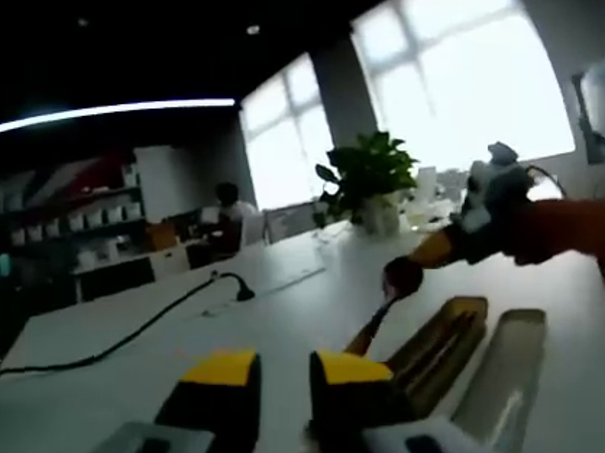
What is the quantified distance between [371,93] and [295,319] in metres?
2.784

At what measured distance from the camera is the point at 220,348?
36.9 centimetres

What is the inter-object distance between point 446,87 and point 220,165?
391.9 centimetres

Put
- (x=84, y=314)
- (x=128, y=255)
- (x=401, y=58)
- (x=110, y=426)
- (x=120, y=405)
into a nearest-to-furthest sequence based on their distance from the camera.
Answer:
(x=110, y=426) → (x=120, y=405) → (x=84, y=314) → (x=401, y=58) → (x=128, y=255)

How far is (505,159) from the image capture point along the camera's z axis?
295mm

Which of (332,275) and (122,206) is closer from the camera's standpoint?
(332,275)

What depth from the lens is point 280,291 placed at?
1.948 feet

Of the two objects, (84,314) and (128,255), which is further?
(128,255)

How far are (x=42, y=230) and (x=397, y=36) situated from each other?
5.185m

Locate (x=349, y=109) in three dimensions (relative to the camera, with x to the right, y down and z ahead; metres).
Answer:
(0.497, -1.210, 2.958)

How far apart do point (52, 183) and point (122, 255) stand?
245.0 cm

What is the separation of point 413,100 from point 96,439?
2869 mm

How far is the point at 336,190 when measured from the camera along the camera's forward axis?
1.171 metres

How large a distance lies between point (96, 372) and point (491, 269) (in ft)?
1.994

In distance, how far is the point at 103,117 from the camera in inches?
146.53

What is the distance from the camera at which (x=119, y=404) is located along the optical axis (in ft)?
0.779

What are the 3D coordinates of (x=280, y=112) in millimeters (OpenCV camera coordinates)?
(-283, -1487, 3748)

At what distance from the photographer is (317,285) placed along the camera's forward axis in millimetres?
584

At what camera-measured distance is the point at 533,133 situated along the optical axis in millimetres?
1720

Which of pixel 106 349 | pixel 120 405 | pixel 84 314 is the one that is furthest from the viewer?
pixel 84 314

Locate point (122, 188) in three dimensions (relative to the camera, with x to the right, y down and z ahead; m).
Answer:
(-2.868, -0.592, 4.205)

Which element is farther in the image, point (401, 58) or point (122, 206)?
point (122, 206)

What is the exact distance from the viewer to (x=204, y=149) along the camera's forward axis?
5.217 m
